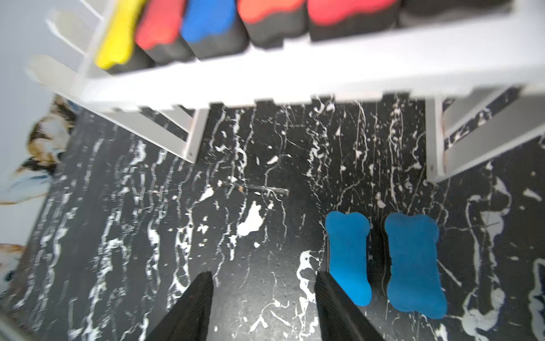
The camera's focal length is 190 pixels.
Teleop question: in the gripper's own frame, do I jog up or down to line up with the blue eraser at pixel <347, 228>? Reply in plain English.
Move the gripper down.
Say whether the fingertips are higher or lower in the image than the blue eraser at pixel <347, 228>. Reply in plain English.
The fingertips are lower in the image.
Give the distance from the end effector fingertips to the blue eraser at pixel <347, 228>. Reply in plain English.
Close to 109 millimetres.
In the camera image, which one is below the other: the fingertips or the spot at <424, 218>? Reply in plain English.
In the camera image, the fingertips are below the spot at <424, 218>.
